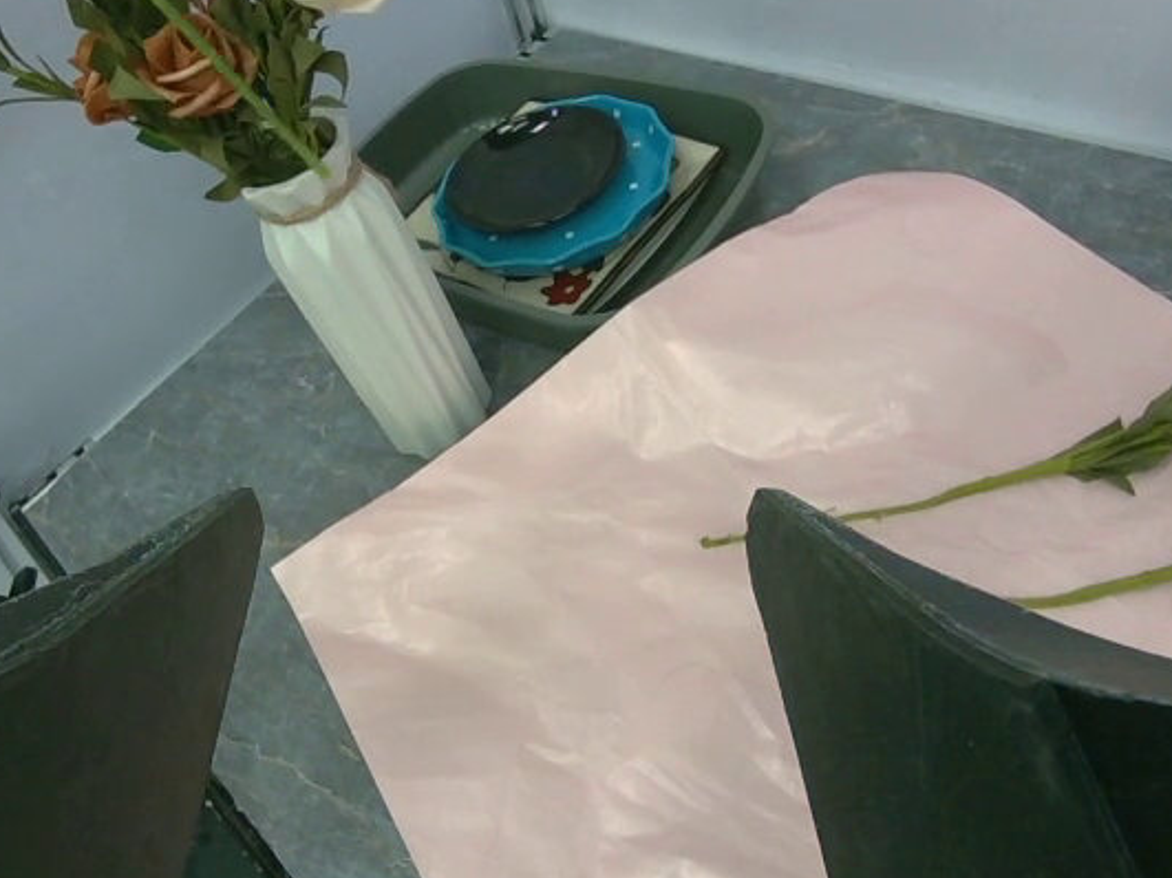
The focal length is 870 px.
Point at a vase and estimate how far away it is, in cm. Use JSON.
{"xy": [347, 259], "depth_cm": 47.2}
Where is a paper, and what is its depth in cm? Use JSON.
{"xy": [548, 667], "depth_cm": 48.9}
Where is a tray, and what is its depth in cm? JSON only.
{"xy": [464, 102], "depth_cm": 81.2}
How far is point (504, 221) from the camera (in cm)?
65.3
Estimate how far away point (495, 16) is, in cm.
94.3
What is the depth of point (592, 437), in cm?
55.3
